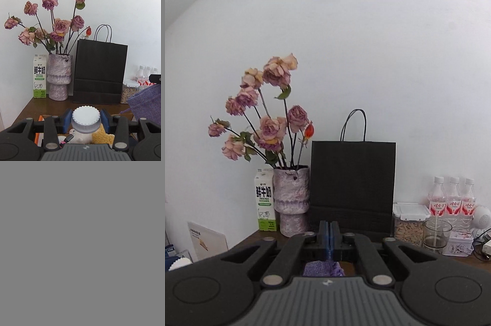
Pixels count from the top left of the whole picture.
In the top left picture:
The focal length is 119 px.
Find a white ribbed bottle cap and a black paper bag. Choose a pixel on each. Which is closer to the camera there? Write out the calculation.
White ribbed bottle cap: at (86, 119), depth ≈ 13.8 cm
Black paper bag: at (100, 73), depth ≈ 59.5 cm
Compare the depths: 13.8 < 59.5
Closer: white ribbed bottle cap
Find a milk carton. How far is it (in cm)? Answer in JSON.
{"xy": [40, 76], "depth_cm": 58.5}
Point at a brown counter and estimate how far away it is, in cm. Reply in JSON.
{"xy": [49, 104], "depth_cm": 56.1}
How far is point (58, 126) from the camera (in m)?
0.098
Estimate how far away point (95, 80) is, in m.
0.601
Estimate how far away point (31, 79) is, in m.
0.682
